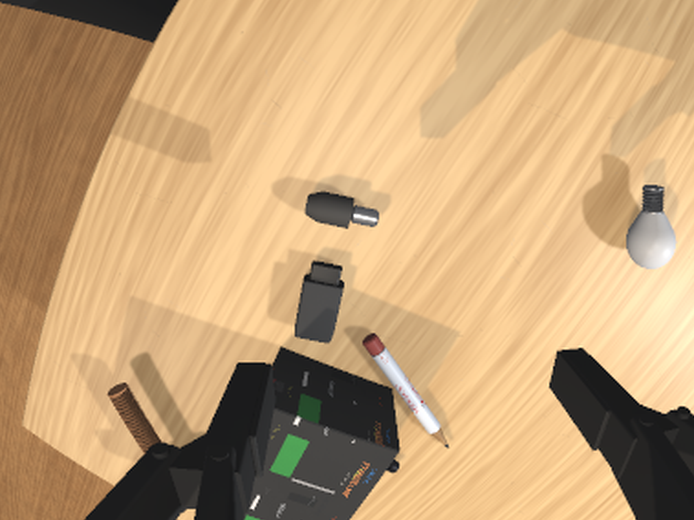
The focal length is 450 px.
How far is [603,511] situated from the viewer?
0.32 m

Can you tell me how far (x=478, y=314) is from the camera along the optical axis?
0.25 m

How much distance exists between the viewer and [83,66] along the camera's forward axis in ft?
2.62

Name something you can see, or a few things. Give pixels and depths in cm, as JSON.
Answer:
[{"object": "bulb", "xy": [650, 231], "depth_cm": 21.0}, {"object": "plug", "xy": [319, 303], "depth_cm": 23.9}, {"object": "pen", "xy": [403, 385], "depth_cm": 25.9}, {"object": "box", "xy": [321, 449], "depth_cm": 21.4}]

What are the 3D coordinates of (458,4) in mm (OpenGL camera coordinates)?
(58, 131, -201)

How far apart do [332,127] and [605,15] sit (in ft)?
0.55

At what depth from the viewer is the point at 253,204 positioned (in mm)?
235

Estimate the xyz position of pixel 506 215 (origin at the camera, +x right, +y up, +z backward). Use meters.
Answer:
(0.087, 0.025, -0.235)

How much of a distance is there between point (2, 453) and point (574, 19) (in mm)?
1859

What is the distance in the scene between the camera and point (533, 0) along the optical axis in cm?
19.8

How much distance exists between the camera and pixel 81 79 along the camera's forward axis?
31.81 inches

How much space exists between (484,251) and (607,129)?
0.10 meters

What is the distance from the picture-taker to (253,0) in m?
0.20

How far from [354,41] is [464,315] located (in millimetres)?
162

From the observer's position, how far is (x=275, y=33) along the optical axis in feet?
0.68
